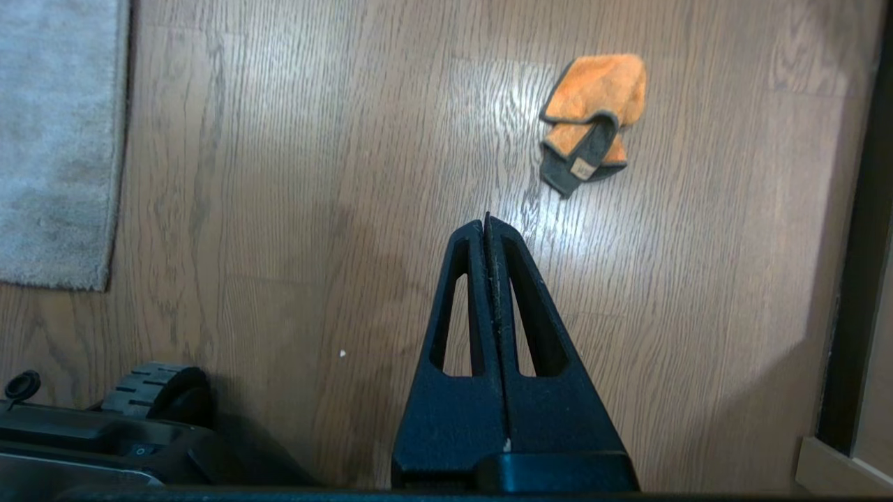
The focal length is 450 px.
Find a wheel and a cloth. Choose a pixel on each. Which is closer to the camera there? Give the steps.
Wheel: pixel (162, 392), depth ≈ 47.1 cm
Cloth: pixel (596, 98), depth ≈ 52.3 cm
Comparison: 47.1 < 52.3
Closer: wheel
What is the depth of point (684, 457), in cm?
55.4
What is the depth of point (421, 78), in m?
0.555
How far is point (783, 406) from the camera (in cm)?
54.6
